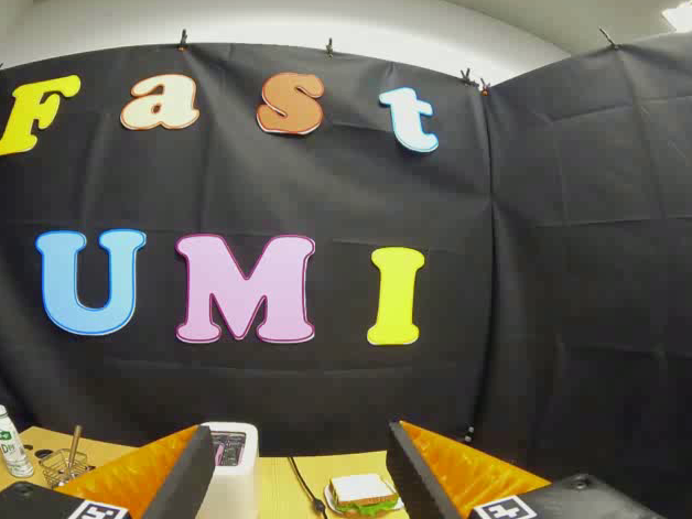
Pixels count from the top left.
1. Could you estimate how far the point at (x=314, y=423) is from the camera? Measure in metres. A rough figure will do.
Approximately 0.88 m.
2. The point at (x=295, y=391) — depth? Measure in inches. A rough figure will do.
That's 34 in.
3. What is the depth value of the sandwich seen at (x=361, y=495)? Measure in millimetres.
Close to 496 mm.
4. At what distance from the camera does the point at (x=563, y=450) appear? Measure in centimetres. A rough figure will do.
Maybe 70 cm.
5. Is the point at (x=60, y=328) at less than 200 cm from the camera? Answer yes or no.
yes
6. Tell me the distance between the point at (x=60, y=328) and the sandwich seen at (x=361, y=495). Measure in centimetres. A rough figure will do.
I get 86 cm.
